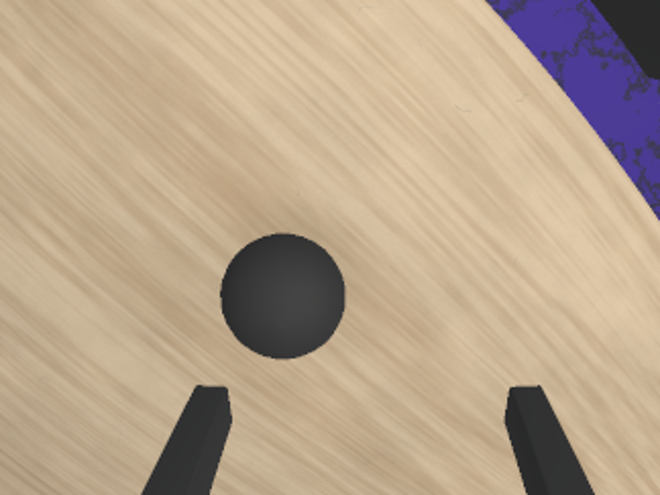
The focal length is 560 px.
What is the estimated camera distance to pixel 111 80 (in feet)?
0.801

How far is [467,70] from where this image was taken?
0.238 m

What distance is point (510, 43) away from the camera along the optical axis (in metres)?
0.232

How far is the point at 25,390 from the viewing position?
0.315m

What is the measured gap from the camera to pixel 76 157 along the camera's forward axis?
259mm

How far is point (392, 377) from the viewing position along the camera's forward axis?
0.300 m

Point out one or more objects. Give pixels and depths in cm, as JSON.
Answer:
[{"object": "ball", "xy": [282, 296], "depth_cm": 22.3}]

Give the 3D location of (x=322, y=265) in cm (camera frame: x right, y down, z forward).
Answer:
(-0.3, 0.8, 23.5)

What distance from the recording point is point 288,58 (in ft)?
0.785

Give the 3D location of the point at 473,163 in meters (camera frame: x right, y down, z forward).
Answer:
(0.067, -0.039, 0.254)

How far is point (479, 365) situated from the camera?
296mm
